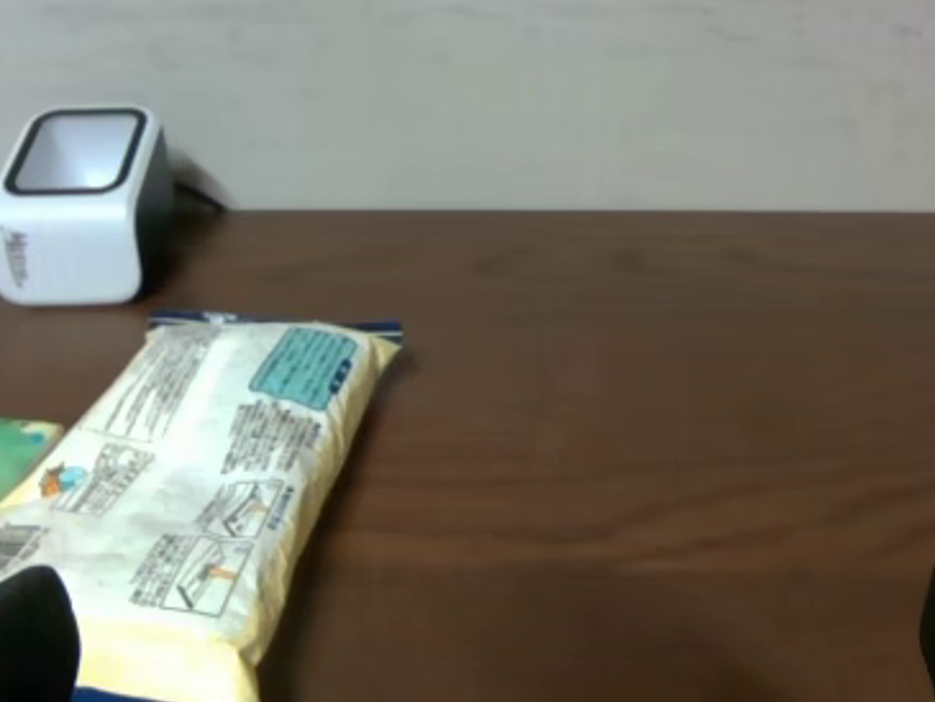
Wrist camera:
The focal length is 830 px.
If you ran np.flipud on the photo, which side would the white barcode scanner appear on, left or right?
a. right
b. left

b

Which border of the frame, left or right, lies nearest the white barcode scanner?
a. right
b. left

b

